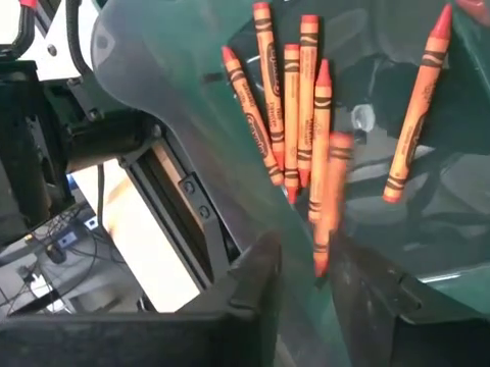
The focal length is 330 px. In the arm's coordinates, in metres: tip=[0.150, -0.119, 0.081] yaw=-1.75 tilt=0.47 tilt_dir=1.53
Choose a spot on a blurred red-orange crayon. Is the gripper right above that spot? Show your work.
Blurred red-orange crayon: pixel (335, 189)
Going straight down, the gripper lands at: (367, 163)
Offset right in the picture: about -0.016 m
Offset up in the picture: about -0.018 m
Picture right, in the arm's axes = (cos(yaw), sin(yaw)) = (cos(-1.75), sin(-1.75)) = (-0.178, -0.984)
Picture up, in the arm's axes = (-sin(yaw), cos(yaw)) = (0.984, -0.178)
Move = offset right * picture right + offset up * picture up = -0.016 * (-0.178, -0.984) + (-0.018) * (0.984, -0.178) = (-0.015, 0.019) m
Goal = tip + move = (0.150, -0.119) + (-0.015, 0.019) = (0.135, -0.100) m
Length of the move = sqrt((-0.015)^2 + 0.019^2) = 0.024 m
Lined up (within 0.02 m)? 0.024 >= 0.02, so no
